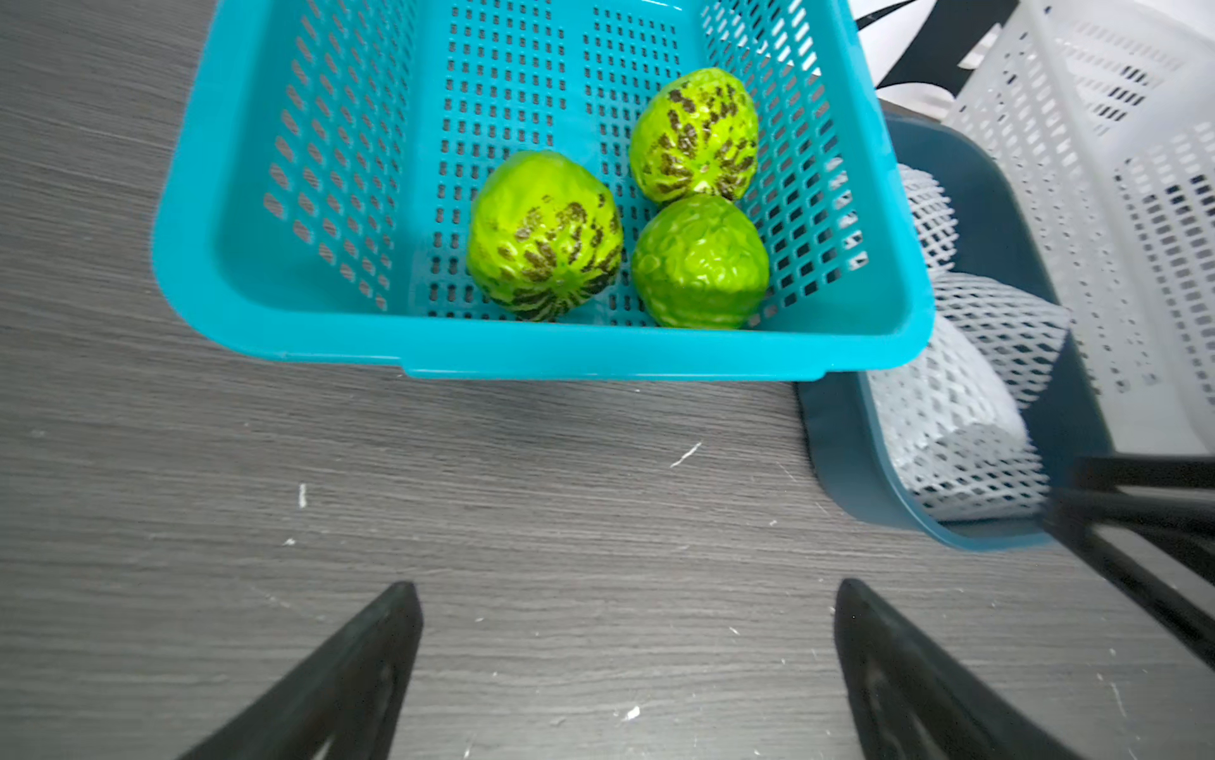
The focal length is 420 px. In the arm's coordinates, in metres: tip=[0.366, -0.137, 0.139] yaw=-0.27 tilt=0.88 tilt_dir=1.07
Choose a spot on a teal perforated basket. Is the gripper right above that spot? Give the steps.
Teal perforated basket: pixel (592, 363)
Spot straight below the gripper: (550, 574)
Error right in the picture ≈ -0.003 m
Error up in the picture ≈ 0.060 m
Picture right, in the arm's axes = (cos(yaw), sin(yaw)) = (cos(-0.27), sin(-0.27)) = (0.964, -0.267)
Picture up, in the arm's axes = (-sin(yaw), cos(yaw)) = (0.267, 0.964)
Move = error right * picture right + error up * picture up = -0.003 * (0.964, -0.267) + 0.060 * (0.267, 0.964) = (0.013, 0.059) m
Target = tip + move = (0.366, -0.137) + (0.013, 0.059) = (0.379, -0.078) m
Length of the move = sqrt(0.013^2 + 0.059^2) = 0.060 m
Lined up (within 0.02 m)? 0.060 >= 0.02, so no
